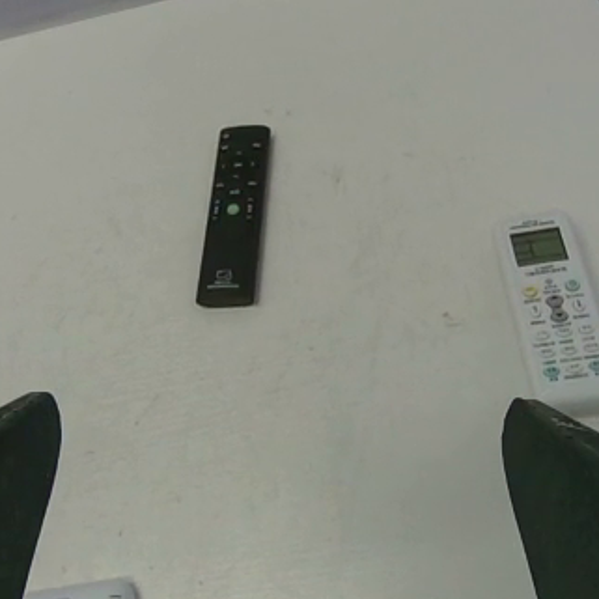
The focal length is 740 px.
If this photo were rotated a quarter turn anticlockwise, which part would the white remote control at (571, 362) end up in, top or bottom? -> Top.
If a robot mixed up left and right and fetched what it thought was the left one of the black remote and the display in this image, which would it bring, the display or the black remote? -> The display.
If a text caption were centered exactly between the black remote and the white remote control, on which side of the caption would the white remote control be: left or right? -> Right.
